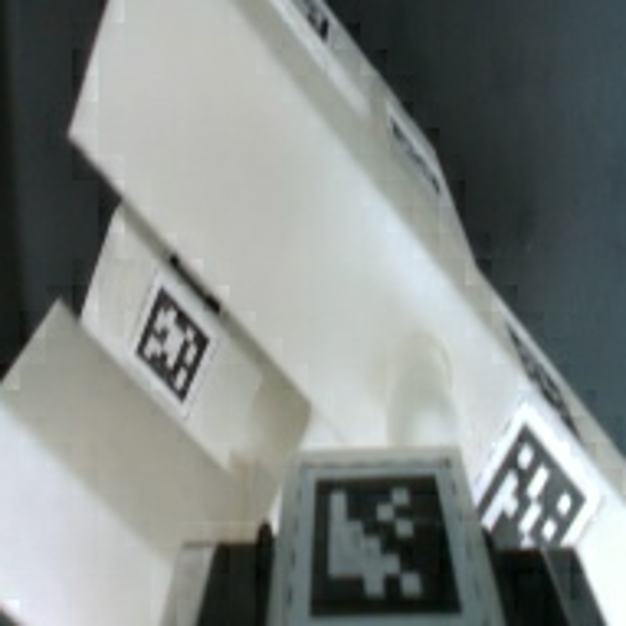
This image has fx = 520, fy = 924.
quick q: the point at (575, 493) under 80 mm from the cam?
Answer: No
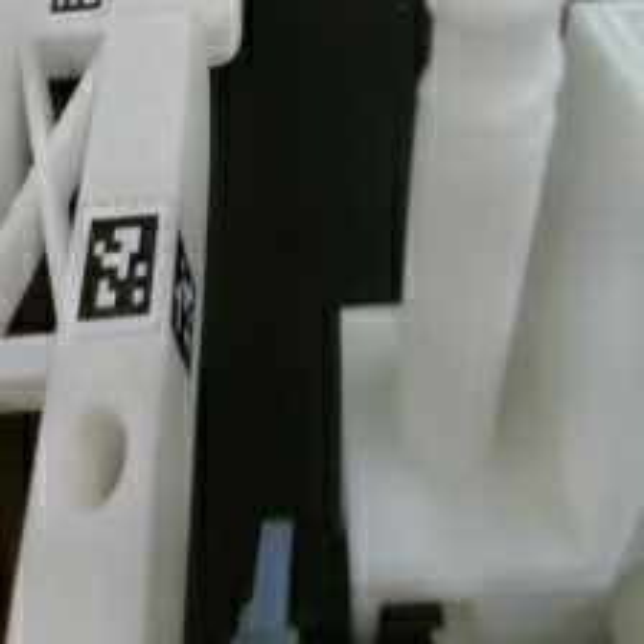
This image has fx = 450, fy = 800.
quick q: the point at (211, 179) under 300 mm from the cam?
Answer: Yes
